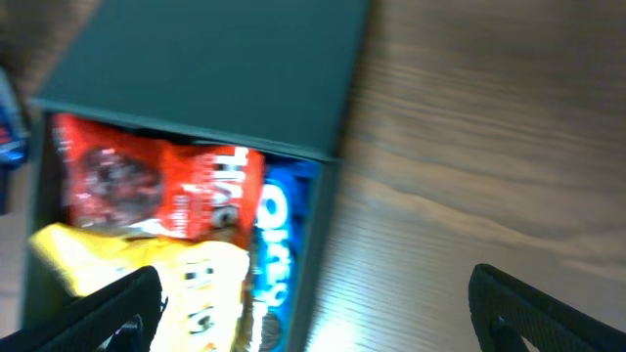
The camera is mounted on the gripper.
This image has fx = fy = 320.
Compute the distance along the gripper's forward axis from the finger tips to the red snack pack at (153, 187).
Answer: 13.1 centimeters
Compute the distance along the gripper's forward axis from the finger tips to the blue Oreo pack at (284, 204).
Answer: 11.6 centimeters
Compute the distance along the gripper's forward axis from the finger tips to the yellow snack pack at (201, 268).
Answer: 8.9 centimeters
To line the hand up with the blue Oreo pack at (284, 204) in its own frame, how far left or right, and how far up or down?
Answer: left: 1.8 centimeters, down: 3.7 centimeters
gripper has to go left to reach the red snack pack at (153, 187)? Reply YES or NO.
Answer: YES
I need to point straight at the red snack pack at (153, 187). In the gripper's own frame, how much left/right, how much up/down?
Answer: left: 11.4 centimeters, down: 3.2 centimeters
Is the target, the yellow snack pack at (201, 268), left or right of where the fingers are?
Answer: left
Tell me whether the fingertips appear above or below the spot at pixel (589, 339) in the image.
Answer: above
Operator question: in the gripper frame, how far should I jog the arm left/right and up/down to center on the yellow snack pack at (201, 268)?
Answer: left: 7.1 centimeters, down: 7.0 centimeters
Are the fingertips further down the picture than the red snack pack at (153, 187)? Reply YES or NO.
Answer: YES
